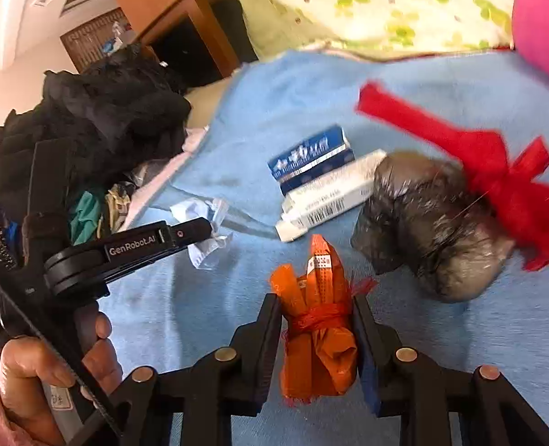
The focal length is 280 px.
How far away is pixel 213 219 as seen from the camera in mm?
247

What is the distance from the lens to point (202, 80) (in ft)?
3.176

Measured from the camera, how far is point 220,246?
0.236 m

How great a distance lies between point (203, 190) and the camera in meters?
0.415

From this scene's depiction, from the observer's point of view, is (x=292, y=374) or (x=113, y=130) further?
(x=113, y=130)

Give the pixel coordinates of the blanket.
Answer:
(535, 361)

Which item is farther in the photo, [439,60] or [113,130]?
[113,130]

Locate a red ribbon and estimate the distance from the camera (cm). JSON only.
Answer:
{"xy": [513, 179], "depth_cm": 11.9}

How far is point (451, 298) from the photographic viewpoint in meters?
0.118

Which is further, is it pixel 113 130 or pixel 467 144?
pixel 113 130

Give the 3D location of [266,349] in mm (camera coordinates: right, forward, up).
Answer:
(-3, 82, -40)

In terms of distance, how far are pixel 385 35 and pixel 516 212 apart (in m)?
0.660

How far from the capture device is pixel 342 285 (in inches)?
4.40

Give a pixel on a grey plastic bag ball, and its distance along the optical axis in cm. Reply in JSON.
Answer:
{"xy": [435, 224], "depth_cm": 13.2}

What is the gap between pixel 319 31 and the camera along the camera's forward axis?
68.5 cm

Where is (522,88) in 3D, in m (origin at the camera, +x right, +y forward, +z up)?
(0.332, 0.233, 0.191)

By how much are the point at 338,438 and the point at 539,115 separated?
0.365m

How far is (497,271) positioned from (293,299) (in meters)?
0.104

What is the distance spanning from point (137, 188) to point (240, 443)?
0.647 m

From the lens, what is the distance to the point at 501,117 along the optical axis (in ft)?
0.707
